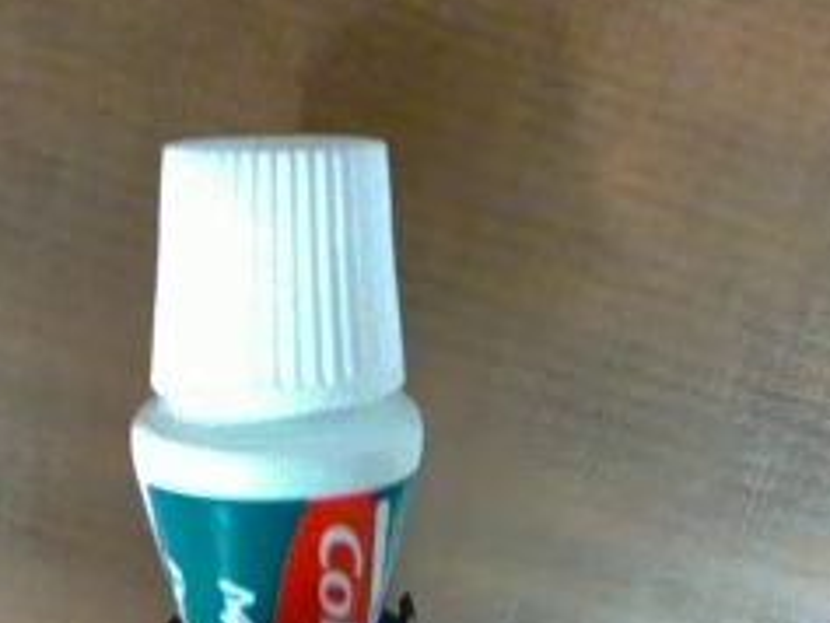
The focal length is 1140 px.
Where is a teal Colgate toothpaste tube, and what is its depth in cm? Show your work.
Pixel: (274, 432)
Opposite edges: (148, 518), (407, 518)
Apparent size = 407 - 148 = 259 px
Real size: about 1.8 cm
Depth = focal length * real size / apparent size = 1140 * 1.8 / 259 = 7.9 cm
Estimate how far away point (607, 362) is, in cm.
10.0
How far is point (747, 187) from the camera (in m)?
0.10
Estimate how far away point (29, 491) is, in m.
0.11
